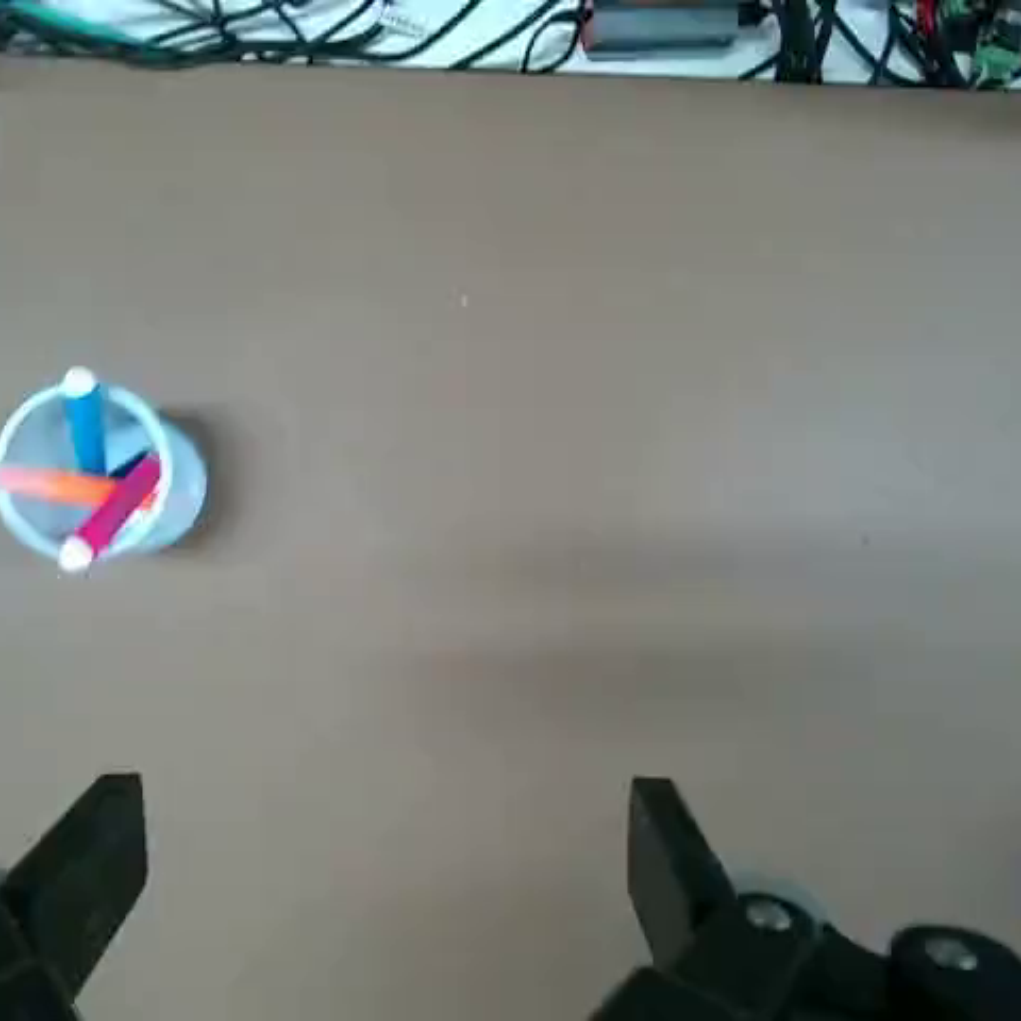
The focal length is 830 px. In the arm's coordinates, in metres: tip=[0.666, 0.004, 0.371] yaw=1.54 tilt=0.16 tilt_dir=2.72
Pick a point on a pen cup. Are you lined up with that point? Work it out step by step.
Pen cup: pixel (37, 441)
Spot straight below the gripper: (397, 614)
Offset right in the image ≈ -0.191 m
Offset up in the image ≈ 0.100 m
Image right, in the arm's axes = (cos(yaw), sin(yaw)) = (cos(1.54), sin(1.54)) = (0.031, 1.000)
Image up, in the arm's axes = (-sin(yaw), cos(yaw)) = (-1.000, 0.031)
Move = offset right * image right + offset up * image up = -0.191 * (0.031, 1.000) + 0.100 * (-1.000, 0.031) = (-0.106, -0.188) m
Goal = tip + move = (0.666, 0.004) + (-0.106, -0.188) = (0.560, -0.184) m
Distance to move = sqrt((-0.106)^2 + (-0.188)^2) = 0.216 m
Lined up (within 0.02 m)? 0.216 >= 0.02, so no
